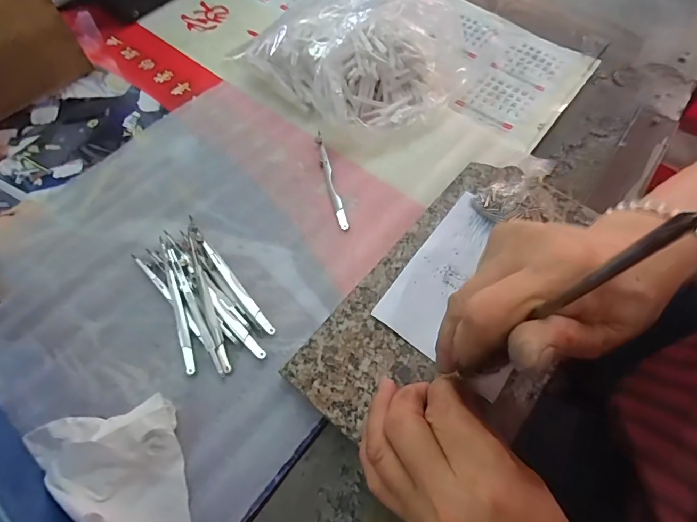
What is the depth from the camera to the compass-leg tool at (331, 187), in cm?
33.8
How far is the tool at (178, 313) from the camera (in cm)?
28.2
